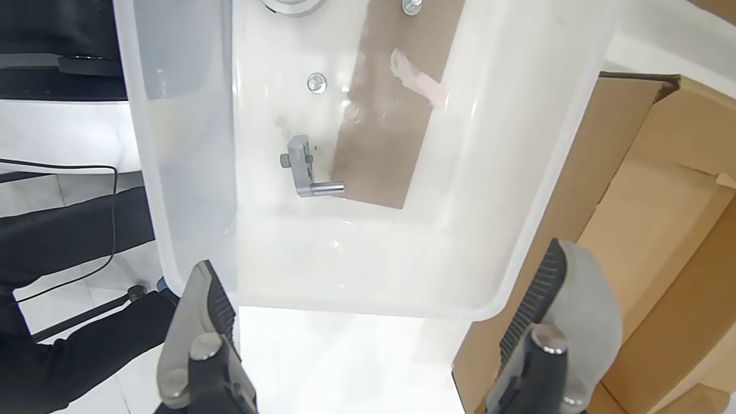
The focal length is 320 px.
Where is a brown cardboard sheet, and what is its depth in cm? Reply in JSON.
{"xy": [395, 127], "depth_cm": 23.0}
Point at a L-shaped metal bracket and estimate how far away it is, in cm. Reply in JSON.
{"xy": [305, 173], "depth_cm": 21.9}
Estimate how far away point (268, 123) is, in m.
0.222
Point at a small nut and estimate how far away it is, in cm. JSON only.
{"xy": [317, 82], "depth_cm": 21.0}
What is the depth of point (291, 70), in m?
0.207
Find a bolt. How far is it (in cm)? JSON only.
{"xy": [412, 3], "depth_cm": 18.4}
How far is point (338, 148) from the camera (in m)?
0.235
